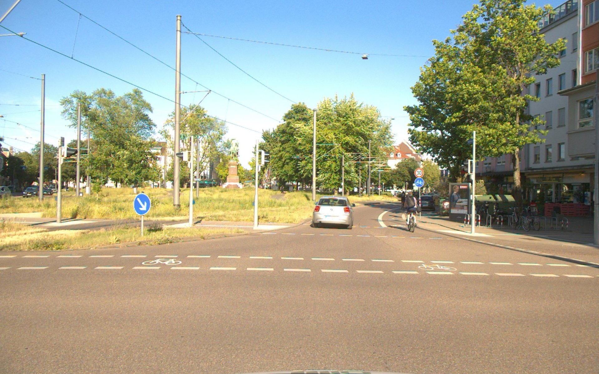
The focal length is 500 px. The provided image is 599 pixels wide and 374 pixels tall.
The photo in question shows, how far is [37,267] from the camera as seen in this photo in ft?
30.9

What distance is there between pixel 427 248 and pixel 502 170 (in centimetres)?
4469

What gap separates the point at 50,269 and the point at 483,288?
25.0ft

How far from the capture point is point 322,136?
3030 inches

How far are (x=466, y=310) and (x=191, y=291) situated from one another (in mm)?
3809

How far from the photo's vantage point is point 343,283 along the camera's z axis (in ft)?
27.1

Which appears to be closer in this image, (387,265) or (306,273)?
(306,273)

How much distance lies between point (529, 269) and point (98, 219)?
19.2 m

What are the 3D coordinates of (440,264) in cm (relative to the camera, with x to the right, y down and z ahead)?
(301, 169, 1113)

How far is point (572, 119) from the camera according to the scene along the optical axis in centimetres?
3224

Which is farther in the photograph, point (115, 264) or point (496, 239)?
point (496, 239)

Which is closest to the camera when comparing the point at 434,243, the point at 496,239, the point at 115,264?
the point at 115,264

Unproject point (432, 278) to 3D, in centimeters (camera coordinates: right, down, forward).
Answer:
(229, 161, 899)

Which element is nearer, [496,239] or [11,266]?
[11,266]

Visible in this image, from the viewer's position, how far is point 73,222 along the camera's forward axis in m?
21.0

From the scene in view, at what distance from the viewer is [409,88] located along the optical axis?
42.6 m

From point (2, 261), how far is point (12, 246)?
271cm

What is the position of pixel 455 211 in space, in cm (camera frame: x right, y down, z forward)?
(962, 167, 3204)

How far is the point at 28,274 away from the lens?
8.66 meters

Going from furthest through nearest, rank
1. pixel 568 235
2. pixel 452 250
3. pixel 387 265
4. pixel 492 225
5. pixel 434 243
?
pixel 492 225 > pixel 568 235 > pixel 434 243 > pixel 452 250 > pixel 387 265

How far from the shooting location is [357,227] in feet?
77.5

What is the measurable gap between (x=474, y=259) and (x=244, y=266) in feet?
19.2

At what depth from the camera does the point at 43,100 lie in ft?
151
